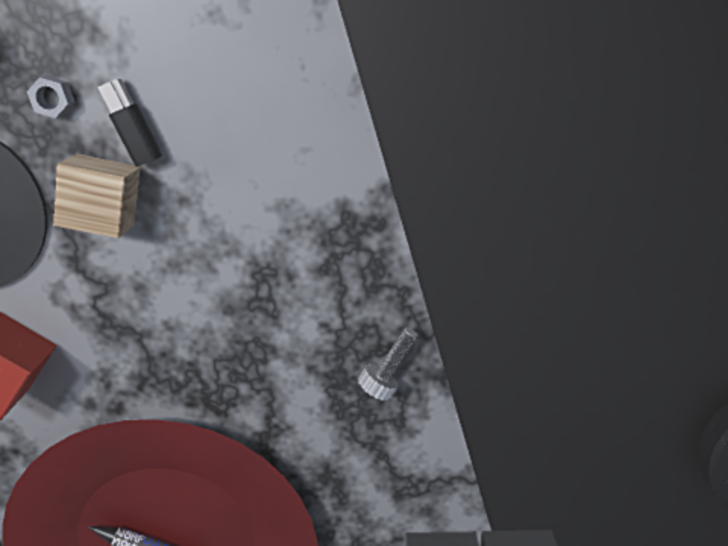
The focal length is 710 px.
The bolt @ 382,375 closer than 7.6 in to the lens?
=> no
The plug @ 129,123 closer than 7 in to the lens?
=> no
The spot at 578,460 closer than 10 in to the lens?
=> no
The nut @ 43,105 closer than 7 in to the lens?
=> no
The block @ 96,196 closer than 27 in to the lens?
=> yes
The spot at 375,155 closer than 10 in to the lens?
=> no
